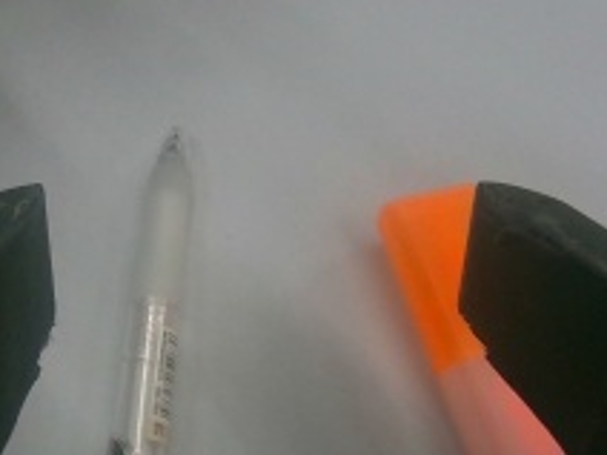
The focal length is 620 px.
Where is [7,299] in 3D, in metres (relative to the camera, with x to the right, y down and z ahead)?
(-0.039, 0.009, 0.077)

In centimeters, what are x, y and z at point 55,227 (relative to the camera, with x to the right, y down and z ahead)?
(-6.4, 0.0, 15.5)

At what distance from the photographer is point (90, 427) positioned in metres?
0.128

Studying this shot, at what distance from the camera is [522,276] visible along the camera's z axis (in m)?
0.091

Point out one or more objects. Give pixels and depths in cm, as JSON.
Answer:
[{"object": "pen", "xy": [161, 316], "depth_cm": 14.3}]

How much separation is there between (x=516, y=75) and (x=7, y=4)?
0.168 meters

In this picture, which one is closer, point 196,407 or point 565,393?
point 565,393

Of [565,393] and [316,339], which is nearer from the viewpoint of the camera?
[565,393]

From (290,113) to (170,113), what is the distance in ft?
0.114

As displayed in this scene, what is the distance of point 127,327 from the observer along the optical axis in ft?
0.462

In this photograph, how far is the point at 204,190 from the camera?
163mm

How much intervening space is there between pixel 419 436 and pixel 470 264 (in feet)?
0.158

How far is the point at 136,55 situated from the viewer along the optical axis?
0.191 metres

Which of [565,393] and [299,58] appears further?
[299,58]

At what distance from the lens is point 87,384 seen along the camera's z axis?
5.23 inches

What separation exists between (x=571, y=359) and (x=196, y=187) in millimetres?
105

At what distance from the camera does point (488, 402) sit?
0.122m

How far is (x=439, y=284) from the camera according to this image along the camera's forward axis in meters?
0.135
